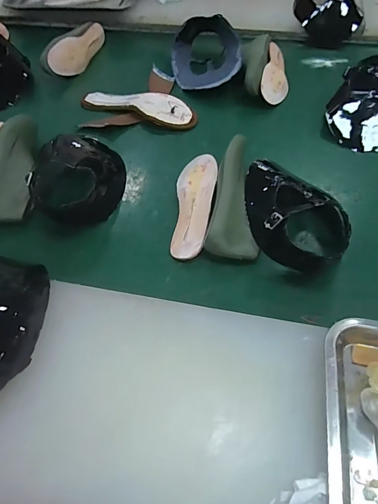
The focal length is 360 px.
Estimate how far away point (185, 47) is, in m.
0.80
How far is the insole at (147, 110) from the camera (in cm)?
76.1
